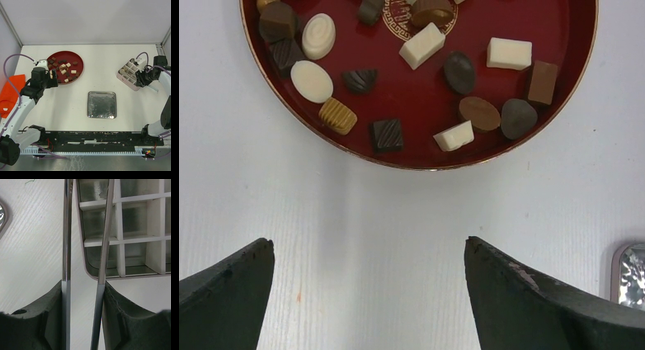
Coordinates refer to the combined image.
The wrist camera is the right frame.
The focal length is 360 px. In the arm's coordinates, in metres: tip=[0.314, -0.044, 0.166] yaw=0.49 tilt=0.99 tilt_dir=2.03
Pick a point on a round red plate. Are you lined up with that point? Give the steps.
Round red plate: pixel (566, 33)
Going straight down, the gripper lands at: (361, 240)
Gap right in the image ~ 0.186 m
Gap up in the image ~ 0.184 m
Image right, in the arm's axes = (cos(yaw), sin(yaw)) = (cos(0.49), sin(0.49)) = (0.882, 0.471)
Image up, in the arm's axes = (-sin(yaw), cos(yaw)) = (-0.471, 0.882)
Move = gap right * image right + gap up * image up = 0.186 * (0.882, 0.471) + 0.184 * (-0.471, 0.882) = (0.077, 0.250) m
Target = tip + move = (0.314, -0.044) + (0.077, 0.250) = (0.391, 0.206) m
Length of the move = sqrt(0.077**2 + 0.250**2) = 0.262 m
Lined up (within 0.02 m)? 0.262 >= 0.02, so no
